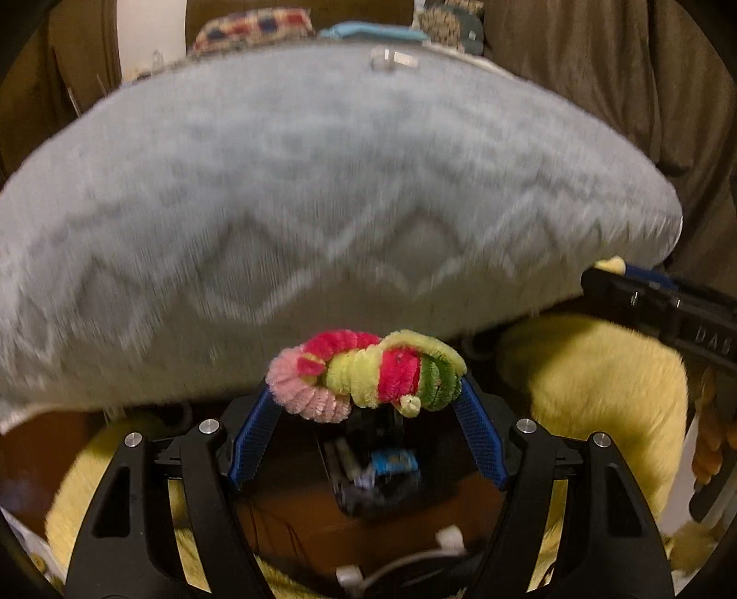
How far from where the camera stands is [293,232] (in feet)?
0.433

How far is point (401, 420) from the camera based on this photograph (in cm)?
48.4

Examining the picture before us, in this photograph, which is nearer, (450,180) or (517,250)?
(450,180)

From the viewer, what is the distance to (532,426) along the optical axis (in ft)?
0.225

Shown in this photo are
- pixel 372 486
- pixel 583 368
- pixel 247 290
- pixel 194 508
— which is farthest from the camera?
pixel 372 486

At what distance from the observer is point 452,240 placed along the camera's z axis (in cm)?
15.9

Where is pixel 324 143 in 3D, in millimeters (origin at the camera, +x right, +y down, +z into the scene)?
(-24, -82, 136)

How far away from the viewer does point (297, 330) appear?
0.167m

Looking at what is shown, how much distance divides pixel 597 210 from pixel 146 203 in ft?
1.104

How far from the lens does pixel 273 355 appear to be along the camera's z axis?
0.581 feet

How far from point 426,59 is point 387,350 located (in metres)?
0.607

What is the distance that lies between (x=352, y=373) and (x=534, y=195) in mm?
172

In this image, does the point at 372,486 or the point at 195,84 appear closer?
the point at 195,84

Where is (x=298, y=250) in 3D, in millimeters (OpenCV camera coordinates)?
(-35, -23, 136)

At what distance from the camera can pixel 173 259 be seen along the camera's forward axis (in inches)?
4.49

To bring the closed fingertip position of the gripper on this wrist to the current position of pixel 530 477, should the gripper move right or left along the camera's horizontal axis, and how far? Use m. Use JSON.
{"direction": "right", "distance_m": 0.040}

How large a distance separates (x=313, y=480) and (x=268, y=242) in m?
0.473

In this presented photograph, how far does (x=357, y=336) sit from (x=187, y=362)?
0.121 metres

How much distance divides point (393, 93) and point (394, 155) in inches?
3.71

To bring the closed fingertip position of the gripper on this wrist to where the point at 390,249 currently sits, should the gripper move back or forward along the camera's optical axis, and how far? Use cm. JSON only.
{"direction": "forward", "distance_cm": 2.1}

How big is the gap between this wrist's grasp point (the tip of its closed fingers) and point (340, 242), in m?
0.064

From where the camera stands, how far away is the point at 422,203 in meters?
0.145

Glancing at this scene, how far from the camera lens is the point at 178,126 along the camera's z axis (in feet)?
0.441

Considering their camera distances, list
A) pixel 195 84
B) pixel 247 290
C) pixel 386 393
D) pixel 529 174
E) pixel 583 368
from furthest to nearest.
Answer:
pixel 583 368 → pixel 195 84 → pixel 529 174 → pixel 247 290 → pixel 386 393

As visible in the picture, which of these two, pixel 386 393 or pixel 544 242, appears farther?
pixel 544 242

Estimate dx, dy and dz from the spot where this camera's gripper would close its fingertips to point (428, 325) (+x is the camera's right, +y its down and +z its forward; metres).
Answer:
(0.046, -0.013, 0.083)

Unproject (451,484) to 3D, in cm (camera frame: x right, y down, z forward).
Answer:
(15.6, 35.8, 43.7)
